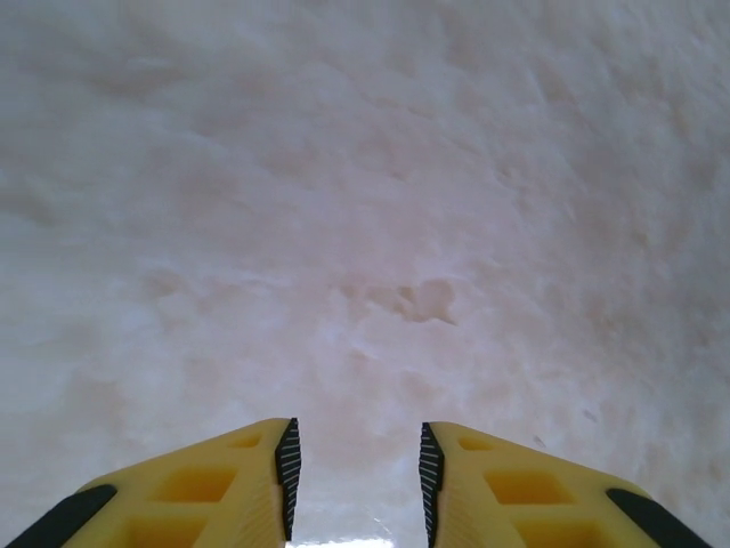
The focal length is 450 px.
1. Estimate the real-world distance between pixel (67, 190) and pixel (719, 231). Roughly is fine.
52 centimetres
2. Pixel (67, 190) — depth? Roughly is fine.
19 centimetres
3. What's the z-distance of pixel (446, 410) from the camera? Roughly is fine.
27 centimetres
4. From this vantage point, how far off is pixel (719, 231)? Roughly is fine.
42 centimetres
5. Is pixel (167, 24) nearer the camera than pixel (204, 472) is?
No
6. If I drew a straight line from pixel (307, 430) to pixel (361, 22), how long would it be? Roughly is fine.
24 centimetres
7. Depth estimate for pixel (361, 22), please. Roughly is fine.
27 centimetres
